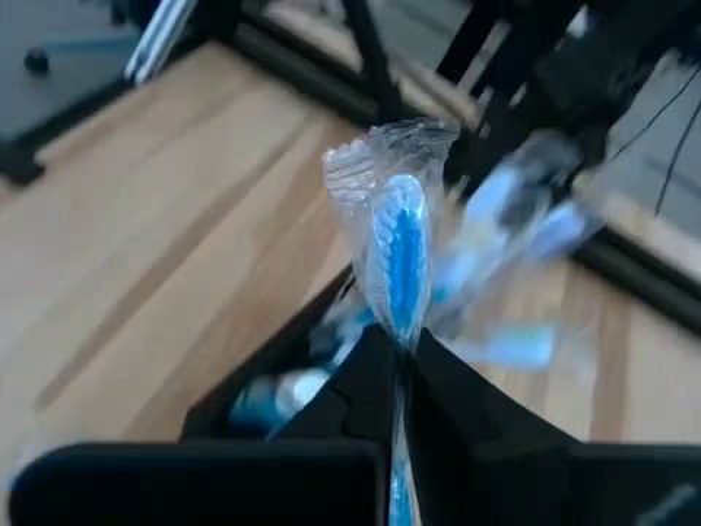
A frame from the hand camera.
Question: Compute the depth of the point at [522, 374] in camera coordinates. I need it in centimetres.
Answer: 40.4 cm.

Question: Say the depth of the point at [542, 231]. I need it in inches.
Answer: 9.1 in.

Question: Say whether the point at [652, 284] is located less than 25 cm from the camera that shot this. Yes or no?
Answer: No.

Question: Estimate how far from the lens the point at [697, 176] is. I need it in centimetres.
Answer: 276.5 cm.

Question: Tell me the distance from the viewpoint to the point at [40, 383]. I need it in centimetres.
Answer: 27.6 cm.

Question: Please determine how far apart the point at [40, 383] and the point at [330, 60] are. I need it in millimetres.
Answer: 422 mm.

